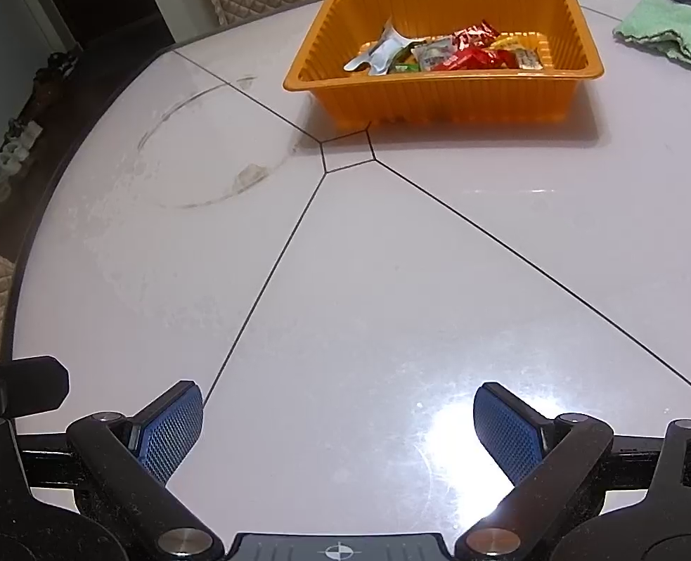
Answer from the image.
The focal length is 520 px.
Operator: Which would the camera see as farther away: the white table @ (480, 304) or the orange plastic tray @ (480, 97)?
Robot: the orange plastic tray
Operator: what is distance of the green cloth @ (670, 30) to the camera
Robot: 432 millimeters
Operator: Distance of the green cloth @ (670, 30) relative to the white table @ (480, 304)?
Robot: 384 millimeters
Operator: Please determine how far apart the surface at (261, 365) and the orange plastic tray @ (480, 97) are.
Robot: 286 millimeters
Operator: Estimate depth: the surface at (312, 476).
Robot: 311 millimeters
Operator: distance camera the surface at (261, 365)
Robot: 366 millimeters
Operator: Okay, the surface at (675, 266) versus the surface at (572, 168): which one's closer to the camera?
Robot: the surface at (675, 266)
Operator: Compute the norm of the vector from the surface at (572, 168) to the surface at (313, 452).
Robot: 301 millimeters
